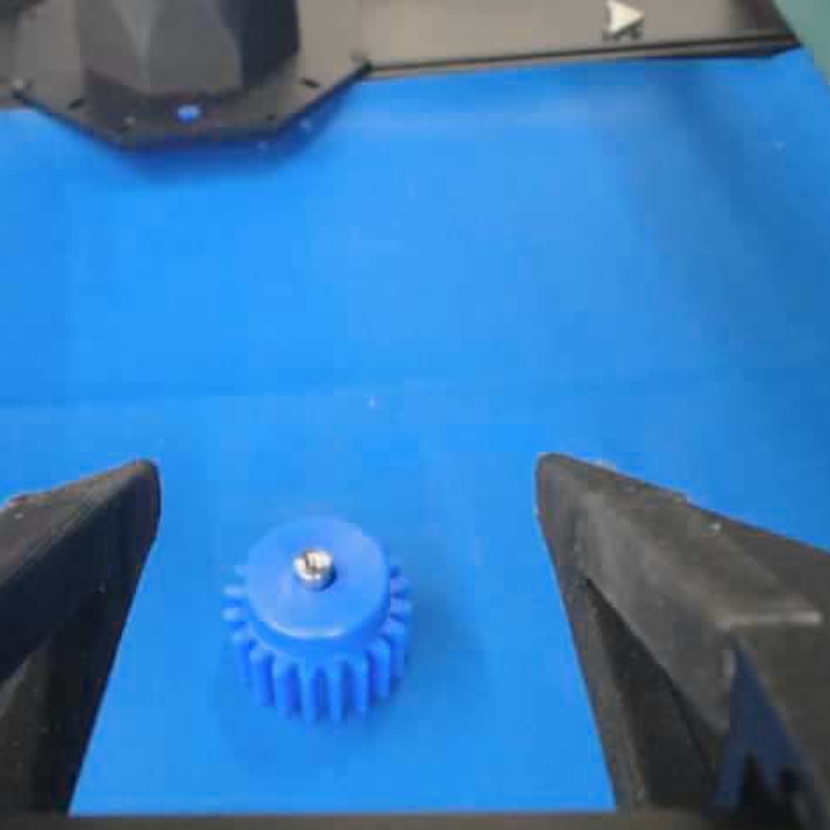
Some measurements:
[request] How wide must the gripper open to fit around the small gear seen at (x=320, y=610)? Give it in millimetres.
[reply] ~61mm
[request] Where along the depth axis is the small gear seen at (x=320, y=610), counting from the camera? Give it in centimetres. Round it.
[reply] ~37cm
